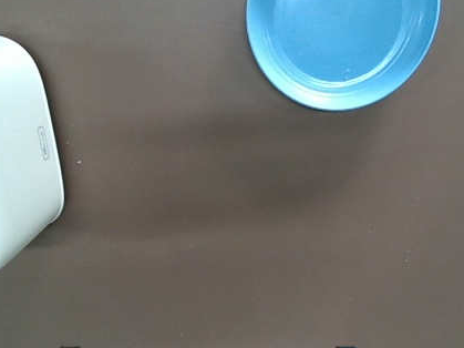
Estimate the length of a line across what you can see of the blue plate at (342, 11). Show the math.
Real size ≈ 19.6 cm
Edge pixels: (247, 16), (439, 16)
Apparent size = 439 - 247 = 192 px
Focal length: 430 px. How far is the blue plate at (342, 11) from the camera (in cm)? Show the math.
Depth = focal length · real size / apparent size = 430 · 19.6 / 192 = 43.9 cm
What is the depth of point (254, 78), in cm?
49.1
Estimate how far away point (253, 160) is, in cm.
52.7
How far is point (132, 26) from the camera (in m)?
0.472
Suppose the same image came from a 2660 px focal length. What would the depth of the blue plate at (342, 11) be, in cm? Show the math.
Depth = focal length · real size / apparent size = 2660 · 19.6 / 192 = 271.5 cm
